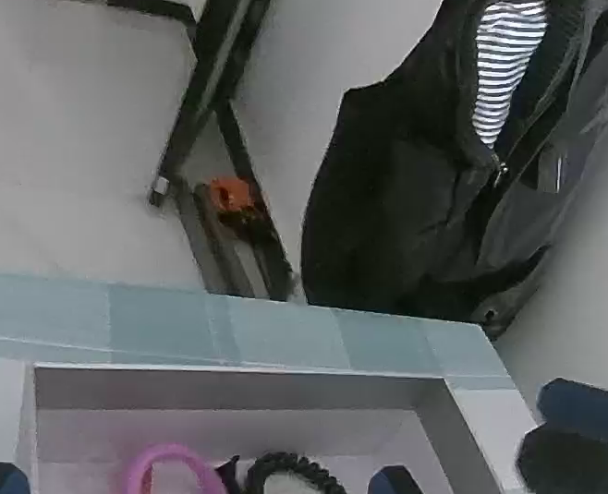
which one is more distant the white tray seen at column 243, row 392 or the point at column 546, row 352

the point at column 546, row 352

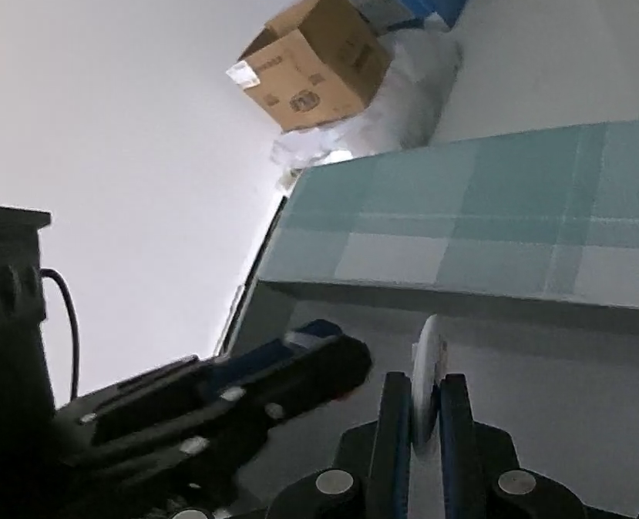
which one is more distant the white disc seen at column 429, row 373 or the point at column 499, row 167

the point at column 499, row 167

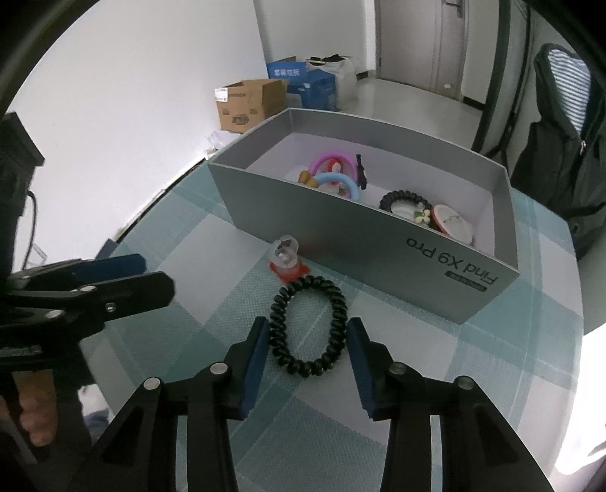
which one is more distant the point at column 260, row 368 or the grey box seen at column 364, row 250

the grey box seen at column 364, row 250

